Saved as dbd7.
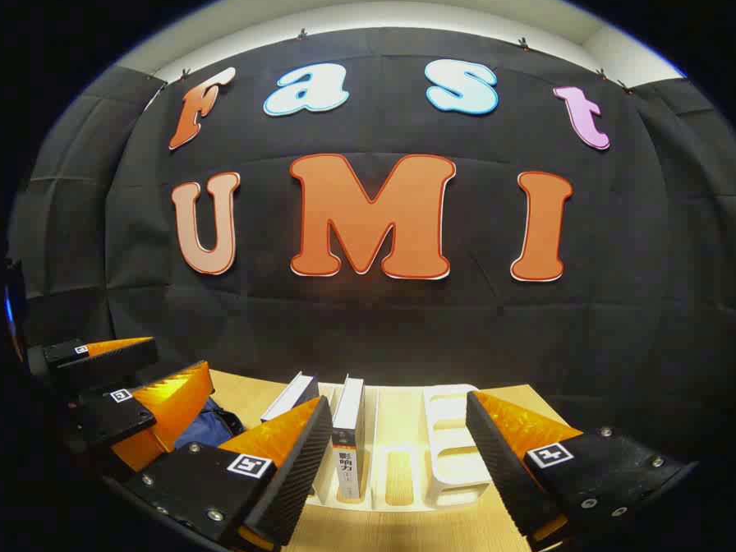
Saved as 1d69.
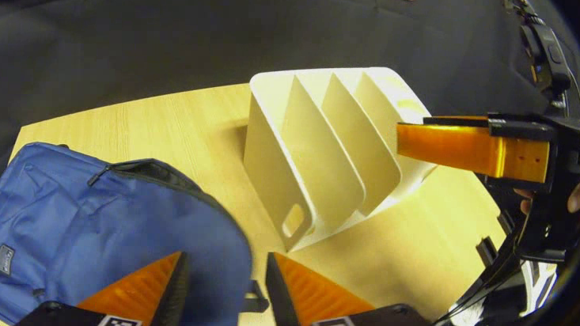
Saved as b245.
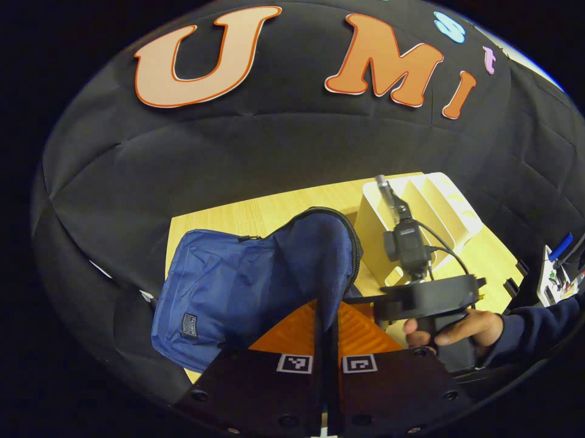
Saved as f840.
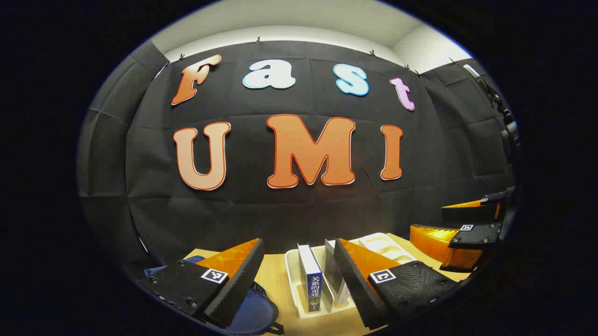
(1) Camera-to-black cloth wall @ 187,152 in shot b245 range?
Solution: 0.422 m
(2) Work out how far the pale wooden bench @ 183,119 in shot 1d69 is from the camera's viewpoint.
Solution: 0.523 m
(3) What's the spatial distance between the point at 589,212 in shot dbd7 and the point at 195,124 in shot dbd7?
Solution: 1.077 m
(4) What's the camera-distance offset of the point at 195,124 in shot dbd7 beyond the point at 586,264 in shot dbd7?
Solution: 0.069 m
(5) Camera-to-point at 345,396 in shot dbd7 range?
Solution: 0.309 m
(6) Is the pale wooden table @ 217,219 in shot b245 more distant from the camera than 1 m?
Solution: no
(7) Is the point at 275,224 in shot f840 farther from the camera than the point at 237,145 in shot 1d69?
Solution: yes
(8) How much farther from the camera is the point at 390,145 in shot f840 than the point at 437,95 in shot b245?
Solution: 0.244 m
